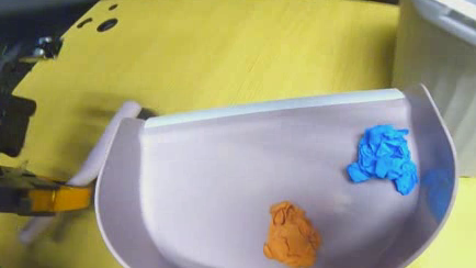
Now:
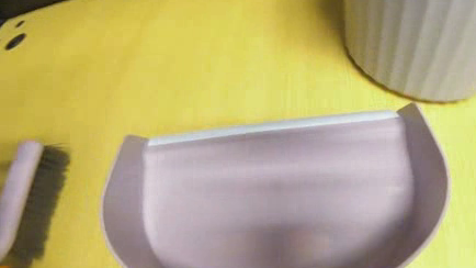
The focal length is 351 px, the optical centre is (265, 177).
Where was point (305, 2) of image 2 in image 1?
[367, 50]
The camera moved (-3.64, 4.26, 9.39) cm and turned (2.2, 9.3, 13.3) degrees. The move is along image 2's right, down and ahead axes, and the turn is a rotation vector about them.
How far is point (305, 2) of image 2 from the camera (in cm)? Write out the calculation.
Match in image 1: (367, 50)
Lens distortion: too large to triangulate
Depth ≈ 45.7 cm
